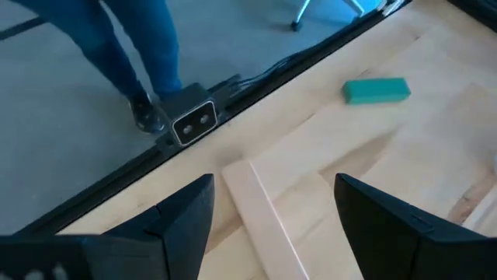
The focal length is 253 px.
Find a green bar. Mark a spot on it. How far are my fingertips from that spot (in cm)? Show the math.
Where the fingertips would meet: at (278, 183), depth ≈ 10.9 cm
Green bar: at (376, 90), depth ≈ 28.8 cm
Forward = object depth − fingertip depth = 28.8 − 10.9 = 17.9 cm
Right of the fingertips ≈ 13.0 cm
Down from the fingertips ≈ -7.5 cm
Distance = √(forward² + right² + down²) = √(17.9² + 13.0² + (-7.5)²) = 23.4 cm
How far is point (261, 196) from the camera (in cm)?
23.0
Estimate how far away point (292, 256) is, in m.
0.212
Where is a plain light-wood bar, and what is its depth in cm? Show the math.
Location: (264, 218)
Opposite edges: (247, 232), (278, 217)
Span in pixels = √((278 − 247)² + (232 − 217)²) = 34 px
True span ≈ 3.1 cm
Distance from the camera = focal length × true span ÷ span in pixels = 253 × 3.1 ÷ 34 = 23.1 cm
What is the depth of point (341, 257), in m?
0.226
